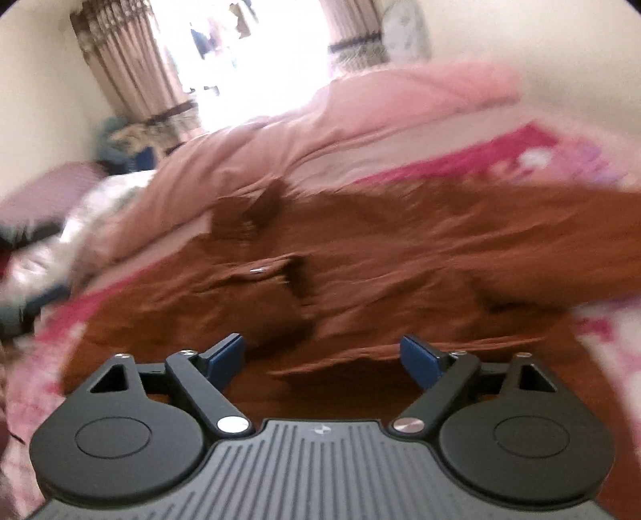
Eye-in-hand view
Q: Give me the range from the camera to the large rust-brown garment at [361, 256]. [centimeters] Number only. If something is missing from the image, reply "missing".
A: 30.4
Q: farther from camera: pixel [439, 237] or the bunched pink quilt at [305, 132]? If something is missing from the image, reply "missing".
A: bunched pink quilt at [305, 132]
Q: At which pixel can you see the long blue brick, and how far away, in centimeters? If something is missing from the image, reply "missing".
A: missing
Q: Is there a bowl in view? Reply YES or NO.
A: NO.
